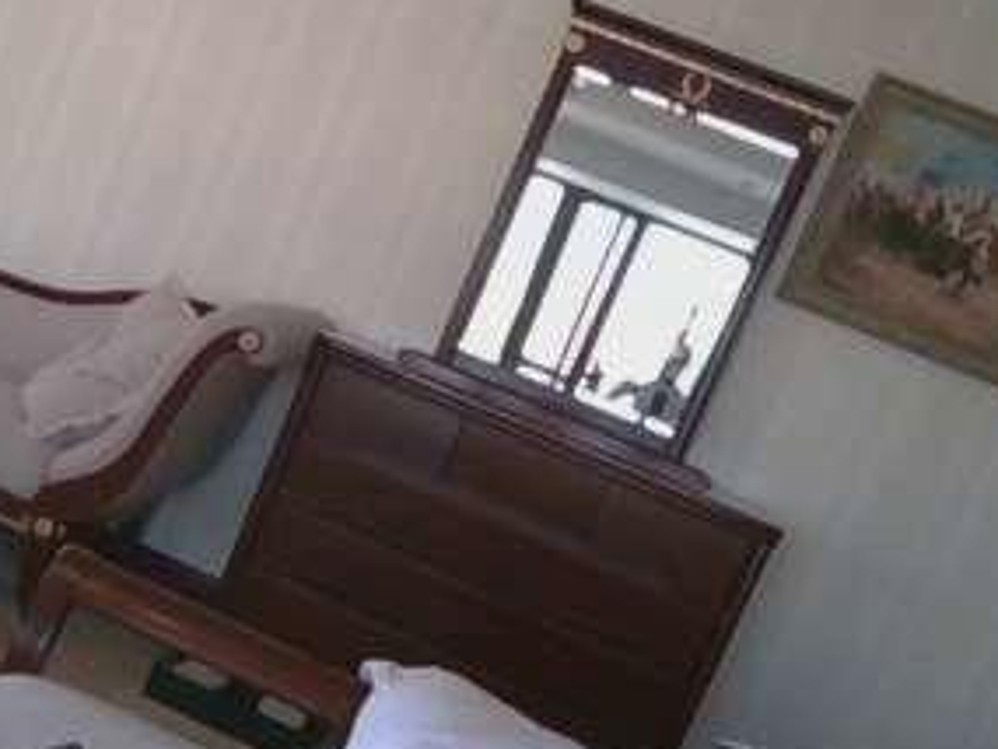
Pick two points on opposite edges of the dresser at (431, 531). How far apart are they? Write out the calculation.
Real size ≈ 113.8 cm
Endpoints: (270, 463), (718, 652)
Size in the image = sqrt((718 - 270)^2 + (652 - 463)^2) = 486 px
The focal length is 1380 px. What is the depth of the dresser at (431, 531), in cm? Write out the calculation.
Depth = focal length * real size / size in the image = 1380 * 113.8 / 486 = 323.1 cm
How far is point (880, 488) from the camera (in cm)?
353.3
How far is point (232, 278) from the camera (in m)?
3.800
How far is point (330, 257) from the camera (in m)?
3.750
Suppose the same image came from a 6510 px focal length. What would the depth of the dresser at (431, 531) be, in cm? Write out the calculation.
Depth = focal length * real size / size in the image = 6510 * 113.8 / 486 = 1524.4 cm
